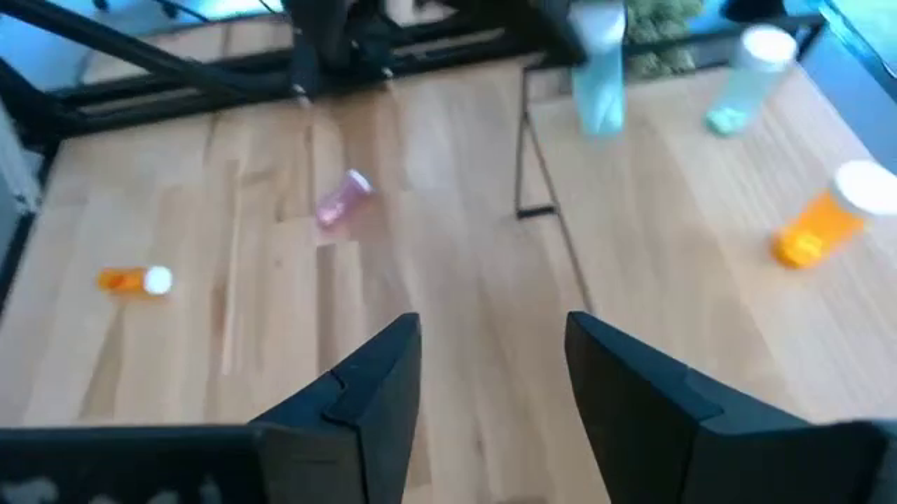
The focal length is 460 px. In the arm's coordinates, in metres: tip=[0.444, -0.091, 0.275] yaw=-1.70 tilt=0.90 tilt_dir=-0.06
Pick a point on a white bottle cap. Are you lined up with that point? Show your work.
White bottle cap: pixel (864, 184)
Spot straight below the gripper: (503, 463)
Error right in the picture ≈ 0.164 m
Error up in the picture ≈ 0.090 m
Picture right, in the arm's axes = (cos(yaw), sin(yaw)) = (cos(-1.70), sin(-1.70)) = (-0.129, -0.992)
Picture up, in the arm's axes = (-sin(yaw), cos(yaw)) = (0.992, -0.129)
Move = error right × picture right + error up × picture up = 0.164 × (-0.129, -0.992) + 0.090 × (0.992, -0.129) = (0.068, -0.174) m
Target = tip + move = (0.444, -0.091) + (0.068, -0.174) = (0.512, -0.265) m
Distance to move = √(0.068² + (-0.174)²) = 0.187 m
Lined up (within 0.02 m)? 0.187 ≥ 0.02, so no
